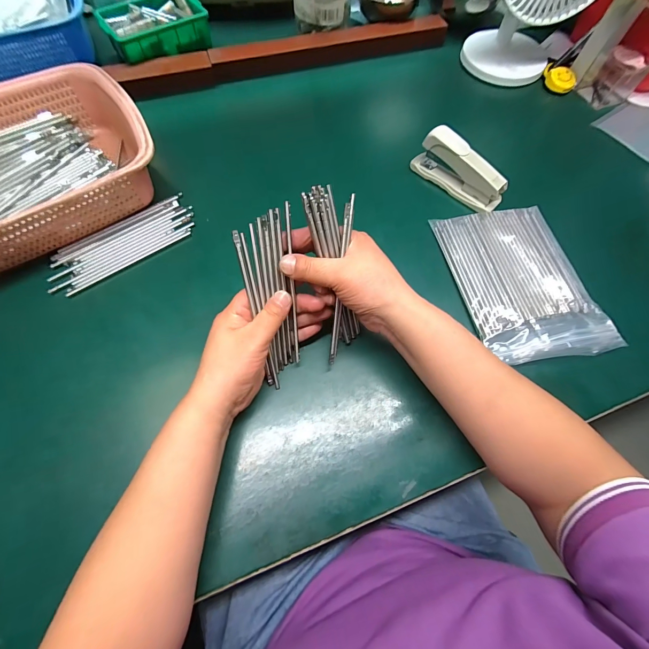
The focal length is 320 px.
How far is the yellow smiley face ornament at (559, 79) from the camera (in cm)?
52.2
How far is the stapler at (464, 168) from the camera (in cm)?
40.2
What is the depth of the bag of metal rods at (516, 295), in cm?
35.8
